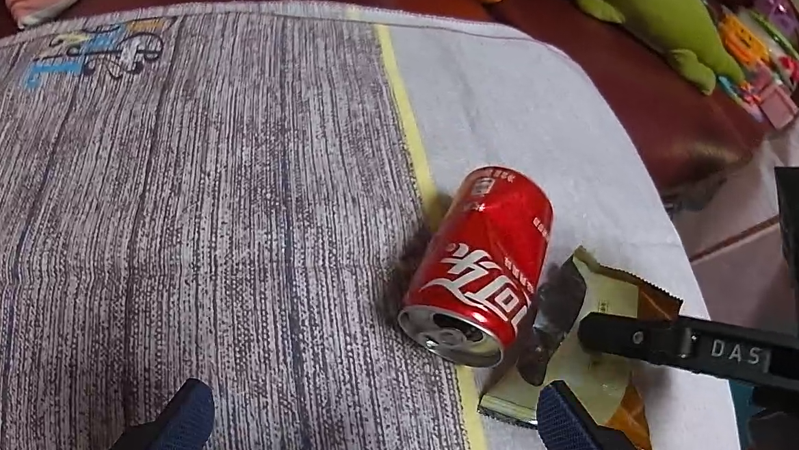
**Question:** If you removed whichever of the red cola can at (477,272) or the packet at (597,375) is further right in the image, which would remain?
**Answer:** the red cola can

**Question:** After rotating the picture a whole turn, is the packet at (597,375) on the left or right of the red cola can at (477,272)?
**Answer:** right

